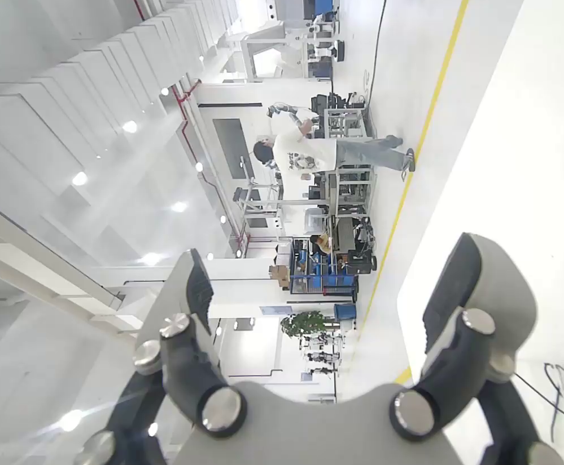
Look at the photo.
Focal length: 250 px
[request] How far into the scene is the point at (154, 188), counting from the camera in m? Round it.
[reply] 5.5
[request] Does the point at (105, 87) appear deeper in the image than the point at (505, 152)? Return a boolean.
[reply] true
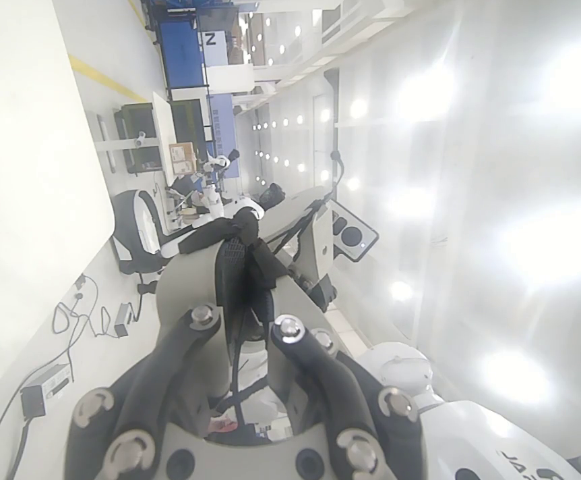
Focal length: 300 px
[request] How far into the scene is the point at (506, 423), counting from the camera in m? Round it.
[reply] 0.4
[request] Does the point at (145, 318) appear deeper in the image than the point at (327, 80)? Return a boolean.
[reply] false
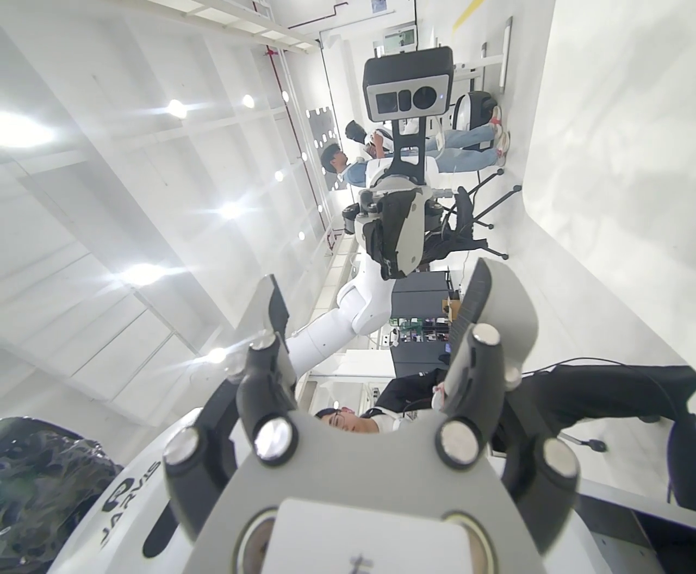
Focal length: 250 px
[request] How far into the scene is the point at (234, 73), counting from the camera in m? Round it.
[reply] 4.3
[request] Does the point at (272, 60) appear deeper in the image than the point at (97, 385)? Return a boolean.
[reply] true
